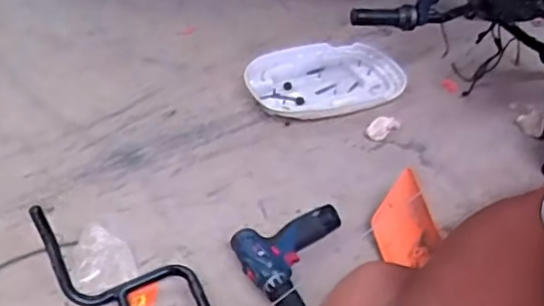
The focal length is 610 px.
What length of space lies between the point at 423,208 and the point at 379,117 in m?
0.388

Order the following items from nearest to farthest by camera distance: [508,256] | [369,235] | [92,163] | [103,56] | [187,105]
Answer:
[508,256] → [369,235] → [92,163] → [187,105] → [103,56]

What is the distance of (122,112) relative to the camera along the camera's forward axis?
4.700 ft

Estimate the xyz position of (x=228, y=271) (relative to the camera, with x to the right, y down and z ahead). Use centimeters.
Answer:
(-7.3, 20.0, 103.3)

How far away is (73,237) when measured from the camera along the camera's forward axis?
3.625 feet

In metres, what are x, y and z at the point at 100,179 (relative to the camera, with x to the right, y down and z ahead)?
(-0.342, 0.054, 1.233)

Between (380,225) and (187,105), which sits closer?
(380,225)

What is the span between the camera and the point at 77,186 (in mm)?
1206

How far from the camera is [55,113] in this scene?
139.5 centimetres

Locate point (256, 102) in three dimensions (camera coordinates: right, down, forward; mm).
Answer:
(-36, -119, 1431)

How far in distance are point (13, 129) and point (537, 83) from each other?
125.6 cm

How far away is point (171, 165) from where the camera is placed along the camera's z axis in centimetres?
124.1

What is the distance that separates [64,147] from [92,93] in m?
0.198

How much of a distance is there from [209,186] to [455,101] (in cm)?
65.0

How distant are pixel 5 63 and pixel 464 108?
3.825 ft

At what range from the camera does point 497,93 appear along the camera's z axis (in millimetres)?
1497

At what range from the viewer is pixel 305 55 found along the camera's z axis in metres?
1.621

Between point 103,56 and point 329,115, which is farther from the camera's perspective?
point 103,56

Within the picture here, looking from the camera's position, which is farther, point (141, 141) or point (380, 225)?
point (141, 141)

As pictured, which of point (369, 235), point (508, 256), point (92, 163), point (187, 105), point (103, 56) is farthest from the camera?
point (103, 56)

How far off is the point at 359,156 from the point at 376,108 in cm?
16.4

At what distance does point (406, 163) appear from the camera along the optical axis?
1303mm

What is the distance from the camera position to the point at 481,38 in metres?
1.488
